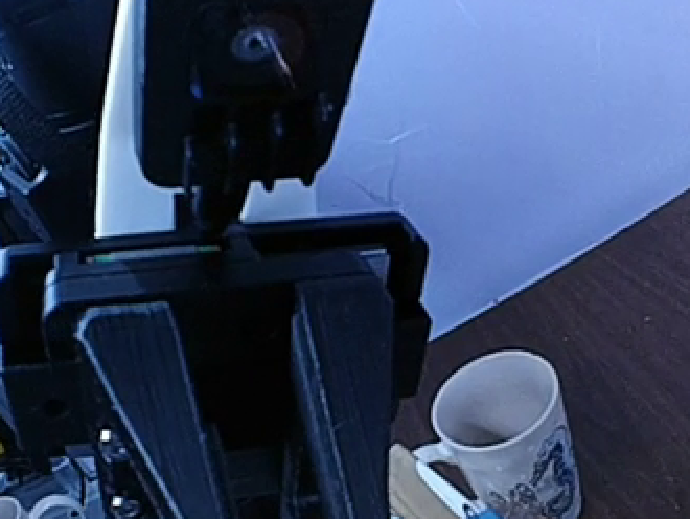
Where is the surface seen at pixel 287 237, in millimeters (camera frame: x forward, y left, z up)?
(167, 14, 5)

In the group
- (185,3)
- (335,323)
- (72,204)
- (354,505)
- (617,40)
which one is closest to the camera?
(185,3)

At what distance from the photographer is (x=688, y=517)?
18.66 inches

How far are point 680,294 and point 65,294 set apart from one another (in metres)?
0.672

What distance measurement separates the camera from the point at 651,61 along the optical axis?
796 mm

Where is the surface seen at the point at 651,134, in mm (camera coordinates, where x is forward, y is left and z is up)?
(830, -388, 152)

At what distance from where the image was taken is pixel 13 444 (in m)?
0.903

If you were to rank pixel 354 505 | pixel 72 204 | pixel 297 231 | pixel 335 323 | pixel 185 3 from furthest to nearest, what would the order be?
pixel 72 204 > pixel 297 231 > pixel 335 323 > pixel 354 505 > pixel 185 3

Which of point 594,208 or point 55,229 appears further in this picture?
point 594,208

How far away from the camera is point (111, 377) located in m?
0.123

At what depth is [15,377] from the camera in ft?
0.507

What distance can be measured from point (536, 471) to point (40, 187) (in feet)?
1.230

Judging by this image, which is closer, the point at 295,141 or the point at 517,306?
the point at 295,141

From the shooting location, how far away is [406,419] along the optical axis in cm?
71.1

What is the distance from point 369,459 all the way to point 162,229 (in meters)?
0.088

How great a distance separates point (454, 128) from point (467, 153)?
3.4 centimetres

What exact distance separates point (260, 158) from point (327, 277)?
33 mm

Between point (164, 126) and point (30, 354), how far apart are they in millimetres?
71

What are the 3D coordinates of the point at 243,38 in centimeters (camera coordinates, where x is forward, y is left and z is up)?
(10.4, 1.5, 3.4)

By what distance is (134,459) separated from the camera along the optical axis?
119mm

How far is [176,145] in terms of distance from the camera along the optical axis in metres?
0.120

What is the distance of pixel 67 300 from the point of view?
0.134 meters

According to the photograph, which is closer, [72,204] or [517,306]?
[72,204]
